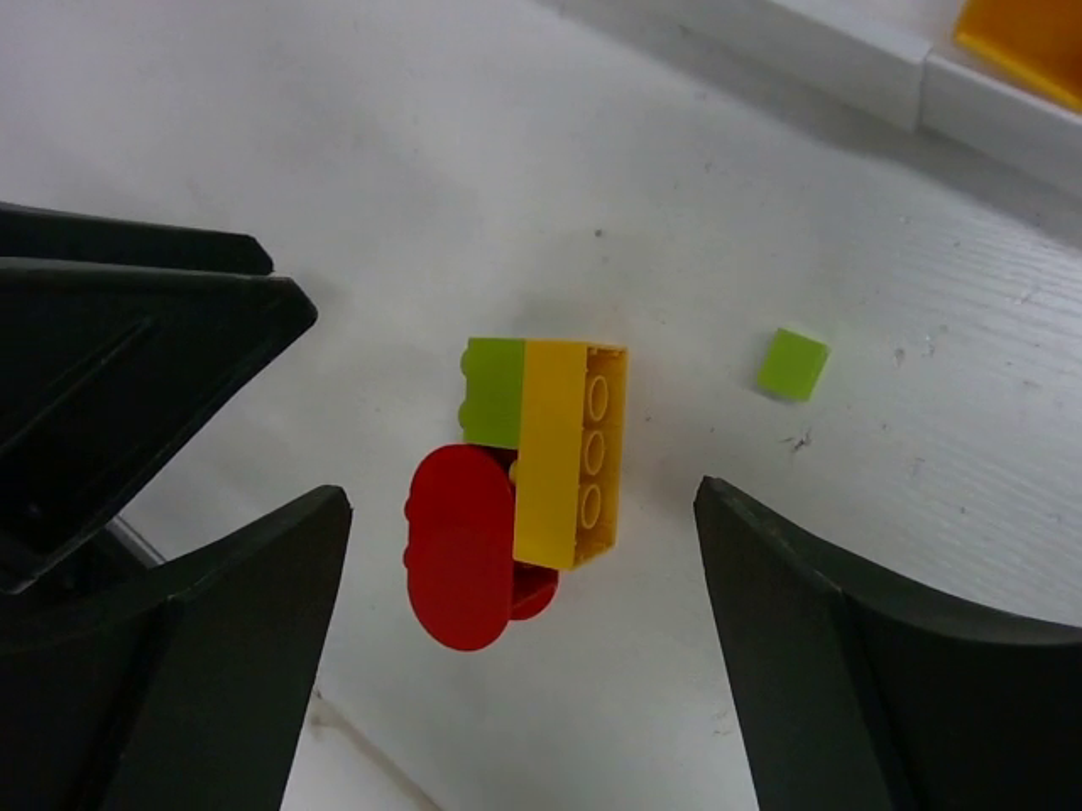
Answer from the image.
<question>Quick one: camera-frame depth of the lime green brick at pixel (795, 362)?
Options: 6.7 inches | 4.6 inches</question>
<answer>6.7 inches</answer>
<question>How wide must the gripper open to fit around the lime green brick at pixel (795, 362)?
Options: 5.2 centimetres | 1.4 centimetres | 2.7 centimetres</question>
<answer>1.4 centimetres</answer>
